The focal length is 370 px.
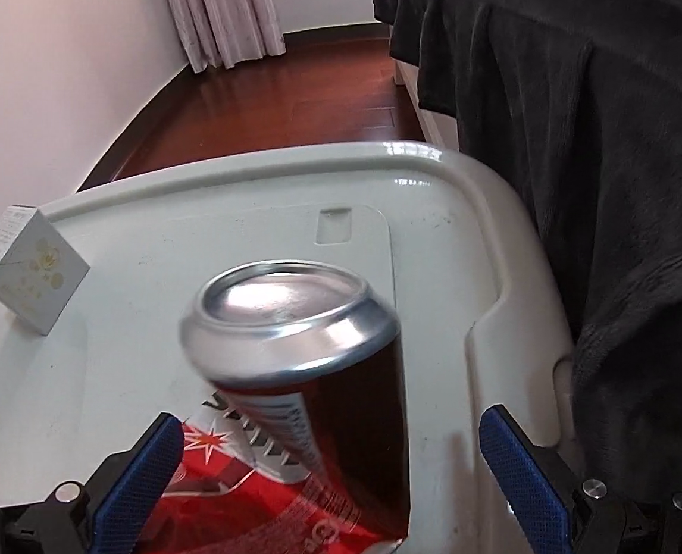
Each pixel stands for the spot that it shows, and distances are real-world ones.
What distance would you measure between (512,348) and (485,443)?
0.048 m

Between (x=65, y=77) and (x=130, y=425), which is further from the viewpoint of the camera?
(x=65, y=77)

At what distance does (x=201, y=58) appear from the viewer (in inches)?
58.38

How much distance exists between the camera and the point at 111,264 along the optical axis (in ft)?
0.670

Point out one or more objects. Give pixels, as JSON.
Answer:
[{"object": "bent red can", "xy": [281, 436]}]

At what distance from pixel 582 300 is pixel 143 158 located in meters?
1.346

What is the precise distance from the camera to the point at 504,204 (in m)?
0.183

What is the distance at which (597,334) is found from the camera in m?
0.090

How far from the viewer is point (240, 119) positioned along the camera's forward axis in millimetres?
1143

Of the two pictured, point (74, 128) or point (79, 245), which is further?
point (74, 128)

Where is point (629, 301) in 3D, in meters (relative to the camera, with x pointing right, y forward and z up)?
(0.083, 0.081, -0.005)

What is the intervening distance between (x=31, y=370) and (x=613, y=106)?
1.036 ft

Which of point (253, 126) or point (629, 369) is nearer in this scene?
point (629, 369)

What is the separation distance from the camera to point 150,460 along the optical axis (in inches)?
2.99

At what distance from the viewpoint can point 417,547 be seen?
0.096m

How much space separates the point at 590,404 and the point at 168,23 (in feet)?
6.375

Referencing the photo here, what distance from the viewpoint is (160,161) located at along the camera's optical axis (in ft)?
3.503

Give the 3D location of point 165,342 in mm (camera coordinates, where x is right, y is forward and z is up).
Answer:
(-86, 162, -31)
